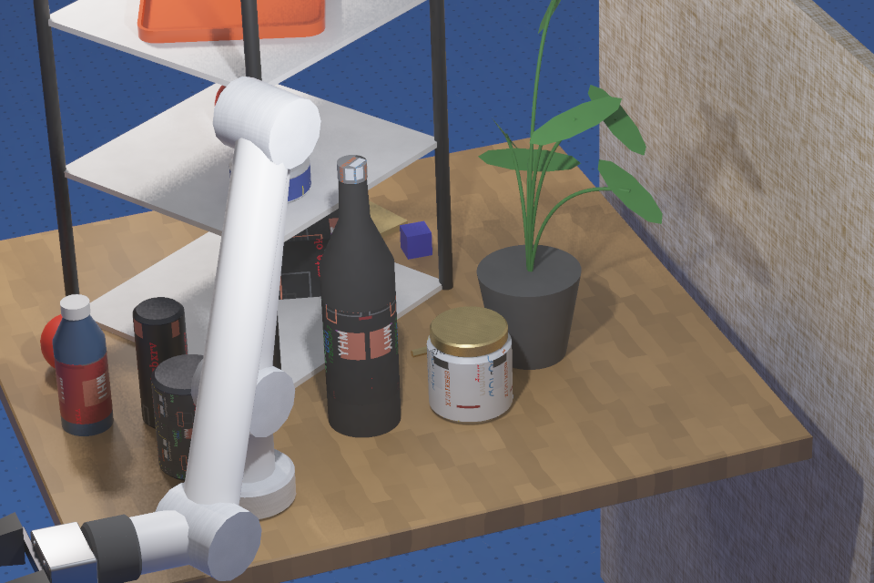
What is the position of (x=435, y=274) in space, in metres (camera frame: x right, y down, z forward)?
(-0.002, -0.019, 3.300)

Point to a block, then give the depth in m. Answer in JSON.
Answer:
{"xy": [416, 240], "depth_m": 3.322}

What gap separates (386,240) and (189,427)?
1.724ft

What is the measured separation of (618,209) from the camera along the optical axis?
361.5 centimetres

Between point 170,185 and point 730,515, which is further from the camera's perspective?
point 730,515

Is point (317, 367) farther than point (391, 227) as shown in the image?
No

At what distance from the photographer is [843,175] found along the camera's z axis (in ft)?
9.734

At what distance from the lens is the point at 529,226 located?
3070 mm

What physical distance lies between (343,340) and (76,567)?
45.3 cm

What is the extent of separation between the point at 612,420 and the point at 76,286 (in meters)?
0.622

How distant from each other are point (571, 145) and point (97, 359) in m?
2.159

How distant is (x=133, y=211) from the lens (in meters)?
4.895

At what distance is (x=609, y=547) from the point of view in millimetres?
3907

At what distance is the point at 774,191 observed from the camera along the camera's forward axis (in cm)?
314.3

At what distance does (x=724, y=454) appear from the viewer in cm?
297.1

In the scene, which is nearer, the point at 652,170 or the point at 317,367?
the point at 317,367

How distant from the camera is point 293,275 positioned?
323.5cm

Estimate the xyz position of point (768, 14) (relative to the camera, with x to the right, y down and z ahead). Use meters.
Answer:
(0.347, -0.290, 3.064)
